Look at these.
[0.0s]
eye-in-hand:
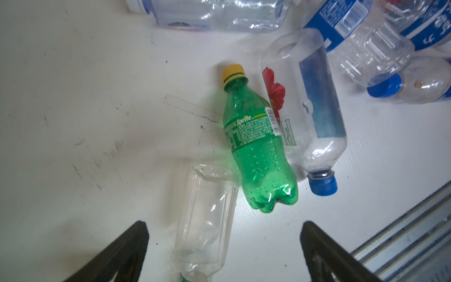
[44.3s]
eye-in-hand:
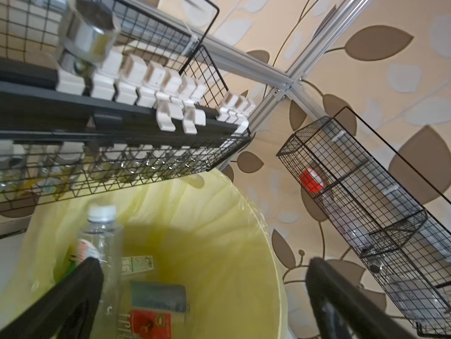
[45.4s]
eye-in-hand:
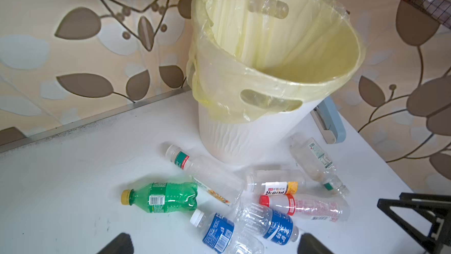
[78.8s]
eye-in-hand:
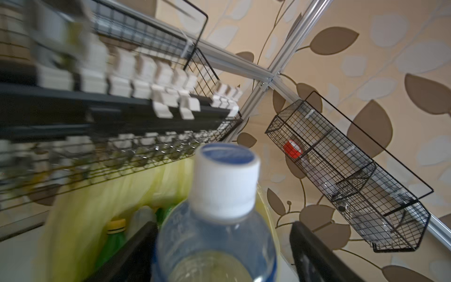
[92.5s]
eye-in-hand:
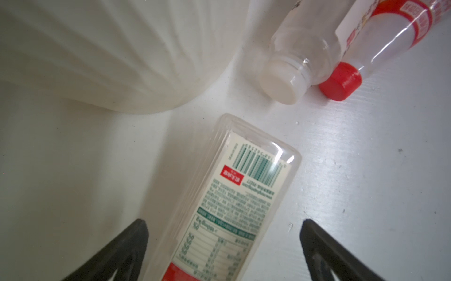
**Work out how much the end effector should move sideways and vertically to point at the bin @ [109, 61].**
51 mm to the left, then 86 mm up

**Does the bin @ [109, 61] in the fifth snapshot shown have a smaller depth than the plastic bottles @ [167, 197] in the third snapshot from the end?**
Yes

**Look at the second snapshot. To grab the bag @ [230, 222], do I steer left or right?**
Right

